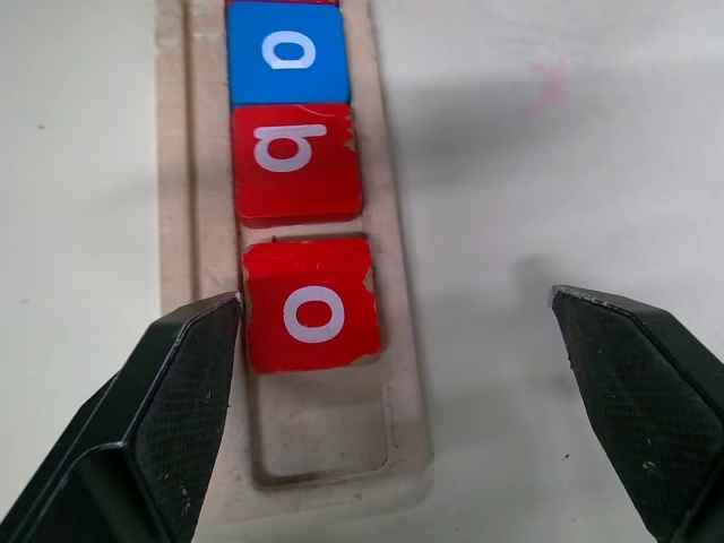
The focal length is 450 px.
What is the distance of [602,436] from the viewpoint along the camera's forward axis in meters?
0.08

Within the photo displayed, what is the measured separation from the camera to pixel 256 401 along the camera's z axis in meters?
0.11

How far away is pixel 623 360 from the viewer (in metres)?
0.08

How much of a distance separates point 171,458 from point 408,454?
6.6cm

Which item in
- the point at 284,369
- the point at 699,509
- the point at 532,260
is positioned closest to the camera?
the point at 699,509

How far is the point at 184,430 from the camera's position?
0.227 feet

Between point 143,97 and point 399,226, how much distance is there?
83mm

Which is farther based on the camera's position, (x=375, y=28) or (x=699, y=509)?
(x=375, y=28)

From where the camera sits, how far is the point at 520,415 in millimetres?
119

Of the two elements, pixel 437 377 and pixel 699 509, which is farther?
pixel 437 377

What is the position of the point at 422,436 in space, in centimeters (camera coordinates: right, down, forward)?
(1.7, 4.3, 11.4)

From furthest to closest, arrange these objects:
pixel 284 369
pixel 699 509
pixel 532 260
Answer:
1. pixel 532 260
2. pixel 284 369
3. pixel 699 509

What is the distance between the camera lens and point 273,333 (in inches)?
4.24

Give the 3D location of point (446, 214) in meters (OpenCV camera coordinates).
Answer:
(0.026, -0.016, 0.131)

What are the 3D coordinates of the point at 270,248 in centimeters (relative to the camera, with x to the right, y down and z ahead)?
(-2.2, -0.5, 11.3)

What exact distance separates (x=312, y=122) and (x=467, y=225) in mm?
53

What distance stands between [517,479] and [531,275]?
5.6 cm

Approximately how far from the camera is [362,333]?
11.0 centimetres

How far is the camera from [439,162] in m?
0.13

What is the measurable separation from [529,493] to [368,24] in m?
0.14

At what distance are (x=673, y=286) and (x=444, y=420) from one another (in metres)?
0.08

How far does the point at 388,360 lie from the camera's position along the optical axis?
11.6 cm

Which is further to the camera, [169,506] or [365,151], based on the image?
[365,151]
